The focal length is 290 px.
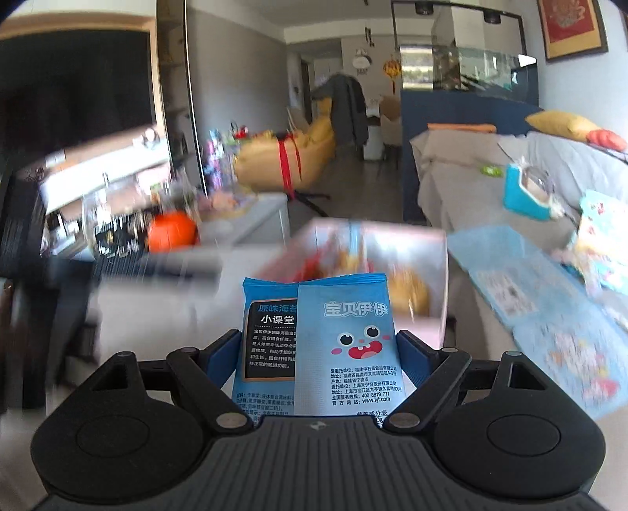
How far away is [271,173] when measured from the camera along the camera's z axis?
70.66 inches

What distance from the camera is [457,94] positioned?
1.392 metres

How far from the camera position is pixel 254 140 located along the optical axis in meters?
1.748

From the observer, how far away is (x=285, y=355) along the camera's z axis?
12.3 cm

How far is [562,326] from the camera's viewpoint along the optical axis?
1.130 ft

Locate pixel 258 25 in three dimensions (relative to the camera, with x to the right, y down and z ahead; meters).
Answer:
(-0.903, -3.629, 3.248)

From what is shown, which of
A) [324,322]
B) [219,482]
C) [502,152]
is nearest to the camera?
[219,482]

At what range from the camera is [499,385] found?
64 millimetres

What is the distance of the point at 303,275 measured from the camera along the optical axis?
0.306m

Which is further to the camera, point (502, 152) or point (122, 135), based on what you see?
point (122, 135)

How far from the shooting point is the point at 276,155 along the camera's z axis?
1.724 metres

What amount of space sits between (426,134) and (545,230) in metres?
1.135

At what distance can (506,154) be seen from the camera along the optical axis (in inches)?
50.29

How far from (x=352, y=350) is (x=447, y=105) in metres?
1.821

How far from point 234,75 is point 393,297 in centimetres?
390.4

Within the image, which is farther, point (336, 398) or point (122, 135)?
point (122, 135)

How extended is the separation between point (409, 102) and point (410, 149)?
305mm

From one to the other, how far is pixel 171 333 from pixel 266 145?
1.623 m

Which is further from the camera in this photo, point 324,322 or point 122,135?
point 122,135

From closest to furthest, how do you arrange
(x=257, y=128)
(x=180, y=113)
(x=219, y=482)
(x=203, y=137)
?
(x=219, y=482) < (x=180, y=113) < (x=203, y=137) < (x=257, y=128)

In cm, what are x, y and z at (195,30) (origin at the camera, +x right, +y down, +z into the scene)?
(-132.4, -254.3, 218.1)

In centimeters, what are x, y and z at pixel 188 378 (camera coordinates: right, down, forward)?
(-3.6, 3.1, 7.1)

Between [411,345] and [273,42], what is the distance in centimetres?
529.2
